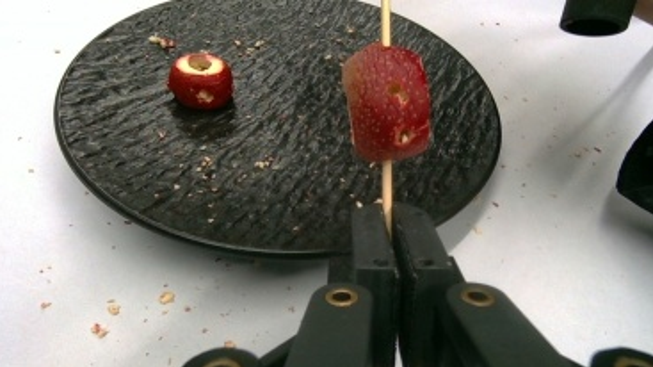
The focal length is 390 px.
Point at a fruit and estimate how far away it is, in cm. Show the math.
Pixel: (201, 84)
Endpoints: (168, 81), (232, 81)
Size in the image = 232 - 168 = 64 px
Real size ≈ 2.9 cm
Depth = focal length · real size / size in the image = 390 · 2.9 / 64 = 17.7 cm
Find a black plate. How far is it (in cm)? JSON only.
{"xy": [242, 179], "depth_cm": 16.3}
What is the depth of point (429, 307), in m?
0.076
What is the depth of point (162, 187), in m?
0.147
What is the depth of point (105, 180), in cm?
14.0
